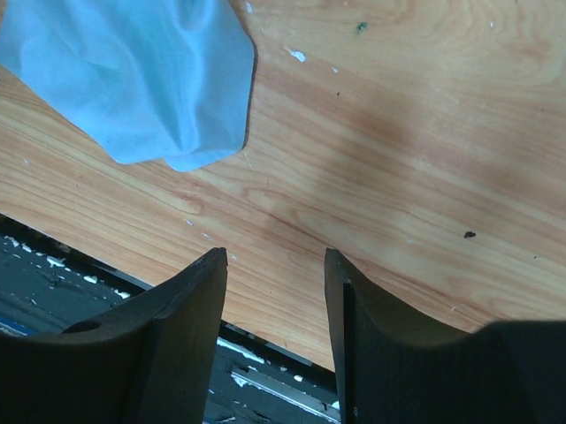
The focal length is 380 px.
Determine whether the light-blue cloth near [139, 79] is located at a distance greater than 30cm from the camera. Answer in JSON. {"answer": false}
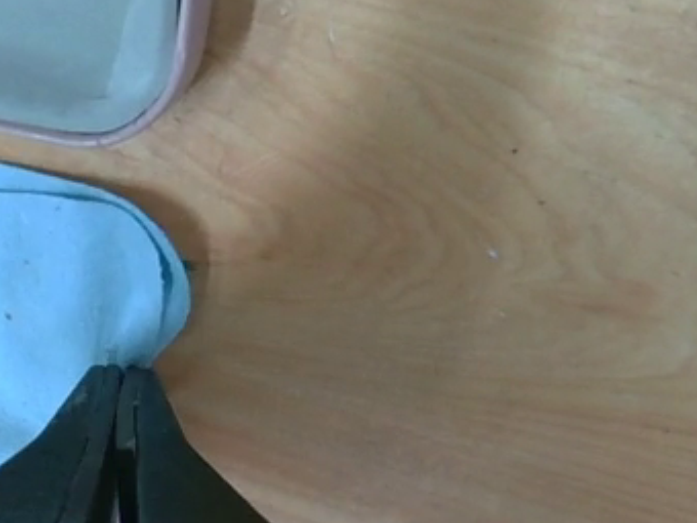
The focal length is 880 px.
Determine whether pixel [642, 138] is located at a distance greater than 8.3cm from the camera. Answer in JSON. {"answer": true}
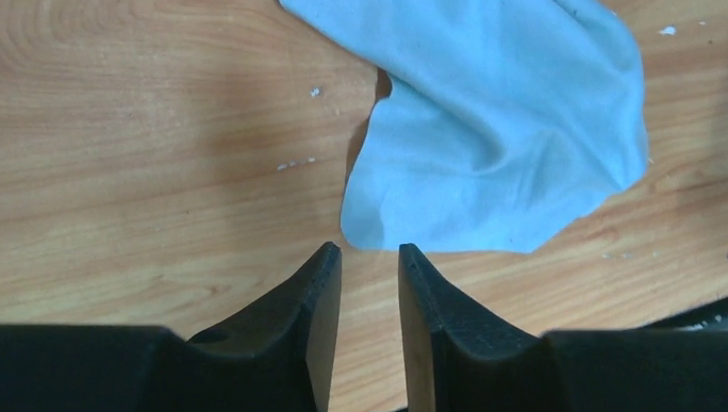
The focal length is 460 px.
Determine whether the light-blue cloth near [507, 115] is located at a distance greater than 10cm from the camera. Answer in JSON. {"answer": true}
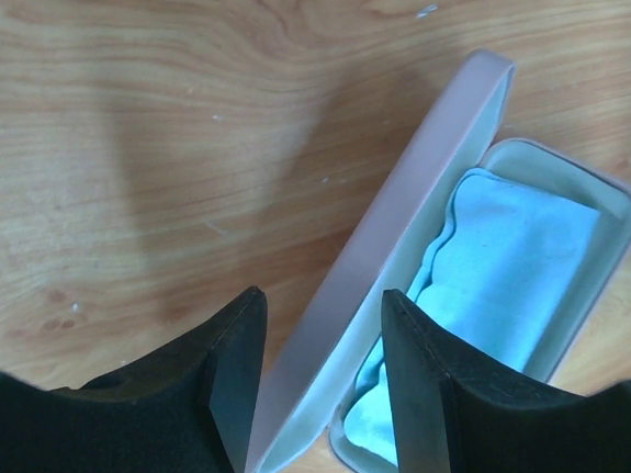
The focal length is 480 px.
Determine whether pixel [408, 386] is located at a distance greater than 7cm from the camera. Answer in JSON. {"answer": true}
